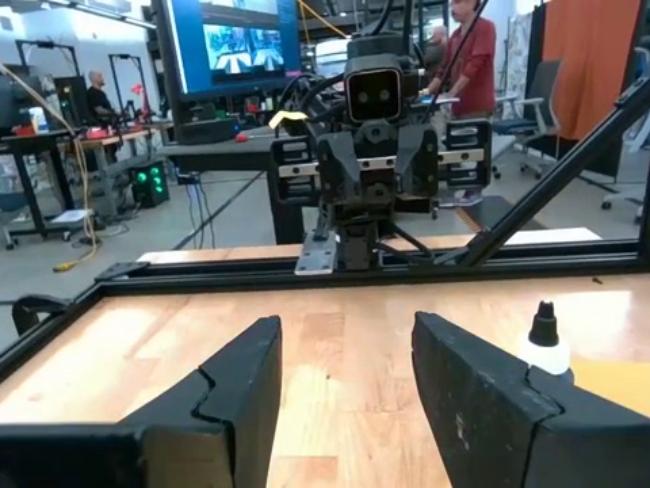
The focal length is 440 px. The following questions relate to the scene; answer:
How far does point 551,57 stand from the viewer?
376.8 centimetres

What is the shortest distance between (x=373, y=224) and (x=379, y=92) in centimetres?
22.1

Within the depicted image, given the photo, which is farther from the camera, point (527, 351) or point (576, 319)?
point (576, 319)

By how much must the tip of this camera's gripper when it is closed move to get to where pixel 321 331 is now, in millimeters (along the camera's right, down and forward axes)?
(-9, 76, 371)

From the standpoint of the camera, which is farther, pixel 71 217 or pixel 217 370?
pixel 71 217

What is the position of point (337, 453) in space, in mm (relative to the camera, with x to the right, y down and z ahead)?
(9, 152, 317)

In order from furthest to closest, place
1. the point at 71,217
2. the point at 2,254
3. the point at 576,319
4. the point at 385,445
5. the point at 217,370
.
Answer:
the point at 71,217 → the point at 2,254 → the point at 576,319 → the point at 385,445 → the point at 217,370

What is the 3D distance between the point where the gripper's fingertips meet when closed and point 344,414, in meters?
0.27

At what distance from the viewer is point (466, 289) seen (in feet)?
1.80

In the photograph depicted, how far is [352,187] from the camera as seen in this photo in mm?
327

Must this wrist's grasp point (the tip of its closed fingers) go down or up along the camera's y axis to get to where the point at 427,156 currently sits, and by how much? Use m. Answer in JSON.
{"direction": "up", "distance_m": 0.090}

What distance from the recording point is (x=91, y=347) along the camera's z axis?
1.574 feet

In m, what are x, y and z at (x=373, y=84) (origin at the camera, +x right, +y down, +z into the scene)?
(0.040, -0.136, 0.377)

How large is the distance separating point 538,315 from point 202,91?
3.390 feet

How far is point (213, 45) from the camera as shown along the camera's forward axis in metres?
1.12

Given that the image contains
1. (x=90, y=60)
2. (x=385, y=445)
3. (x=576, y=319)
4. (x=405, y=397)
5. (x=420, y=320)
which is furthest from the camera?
(x=90, y=60)

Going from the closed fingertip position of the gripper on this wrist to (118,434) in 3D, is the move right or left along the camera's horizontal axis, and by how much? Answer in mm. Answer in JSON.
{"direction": "left", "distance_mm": 21}

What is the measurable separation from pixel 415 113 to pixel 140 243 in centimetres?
370.3

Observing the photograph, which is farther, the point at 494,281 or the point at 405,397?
the point at 494,281

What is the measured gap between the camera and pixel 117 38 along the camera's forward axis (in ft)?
16.74

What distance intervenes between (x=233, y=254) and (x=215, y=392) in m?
0.68

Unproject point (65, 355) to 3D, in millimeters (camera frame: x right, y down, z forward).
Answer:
(-288, 124, 468)

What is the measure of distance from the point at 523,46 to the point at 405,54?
4672mm

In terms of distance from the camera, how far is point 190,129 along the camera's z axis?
1099mm

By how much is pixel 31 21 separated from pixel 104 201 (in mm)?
2149

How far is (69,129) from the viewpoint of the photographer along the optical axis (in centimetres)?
414.2

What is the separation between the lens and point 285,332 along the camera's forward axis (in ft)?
1.58
